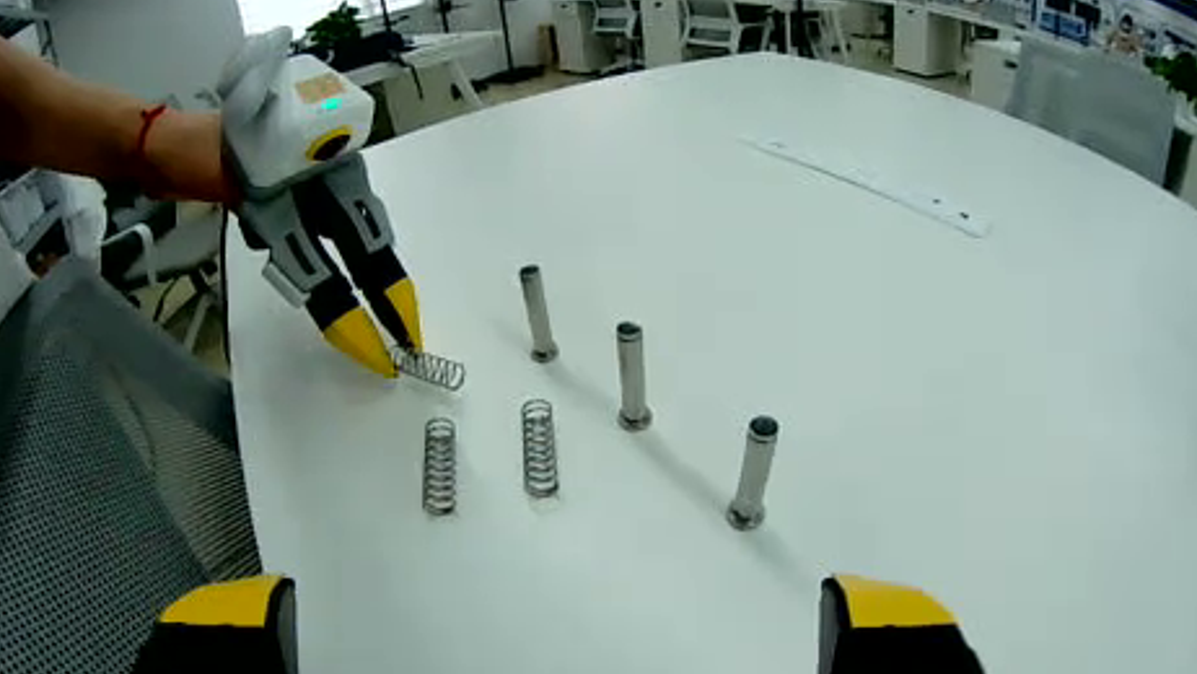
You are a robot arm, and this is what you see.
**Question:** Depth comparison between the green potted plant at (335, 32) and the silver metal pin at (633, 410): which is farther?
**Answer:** Checking the green potted plant at (335, 32) against the silver metal pin at (633, 410), the farther from the camera turns out to be the green potted plant.

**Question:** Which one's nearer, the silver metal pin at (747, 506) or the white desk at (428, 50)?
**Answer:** From the camera's viewpoint, the closer of the silver metal pin at (747, 506) and the white desk at (428, 50) is the silver metal pin.

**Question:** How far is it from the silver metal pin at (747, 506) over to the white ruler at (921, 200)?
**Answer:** Straight-line distance, the silver metal pin at (747, 506) to the white ruler at (921, 200): 41.6 cm.

